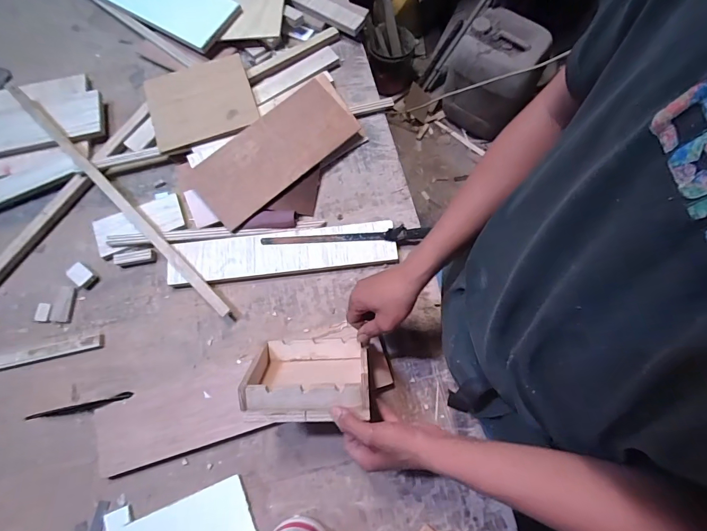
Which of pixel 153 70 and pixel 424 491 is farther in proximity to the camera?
pixel 153 70

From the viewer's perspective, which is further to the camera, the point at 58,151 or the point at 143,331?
the point at 58,151

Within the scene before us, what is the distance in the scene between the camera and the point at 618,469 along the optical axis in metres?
0.32

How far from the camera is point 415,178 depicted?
161.5 cm

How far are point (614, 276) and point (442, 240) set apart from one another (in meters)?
0.23

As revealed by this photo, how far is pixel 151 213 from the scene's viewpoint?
0.68 meters

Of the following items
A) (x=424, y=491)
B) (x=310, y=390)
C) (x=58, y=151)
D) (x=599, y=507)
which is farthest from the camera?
(x=58, y=151)

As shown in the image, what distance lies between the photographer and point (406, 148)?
1642 mm

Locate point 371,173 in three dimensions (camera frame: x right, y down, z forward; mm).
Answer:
(35, -179, 713)

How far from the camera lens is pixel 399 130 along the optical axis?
1657 mm

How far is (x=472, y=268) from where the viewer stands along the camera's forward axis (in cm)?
39.3

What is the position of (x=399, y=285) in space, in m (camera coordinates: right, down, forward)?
(0.057, 0.025, 0.459)

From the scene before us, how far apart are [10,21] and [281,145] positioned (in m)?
0.83

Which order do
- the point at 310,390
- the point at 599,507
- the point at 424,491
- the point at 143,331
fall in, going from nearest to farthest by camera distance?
the point at 599,507 → the point at 310,390 → the point at 424,491 → the point at 143,331

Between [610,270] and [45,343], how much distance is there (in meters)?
0.80

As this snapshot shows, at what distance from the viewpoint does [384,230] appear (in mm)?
642

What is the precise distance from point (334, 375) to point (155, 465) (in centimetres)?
31.2

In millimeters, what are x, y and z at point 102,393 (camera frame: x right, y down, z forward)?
(-414, 211, 602)

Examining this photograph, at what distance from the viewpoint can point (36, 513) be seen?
21.41 inches

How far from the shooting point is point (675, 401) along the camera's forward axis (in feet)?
0.64

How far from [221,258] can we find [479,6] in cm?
134.5

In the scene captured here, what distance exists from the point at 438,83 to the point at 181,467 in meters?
1.63
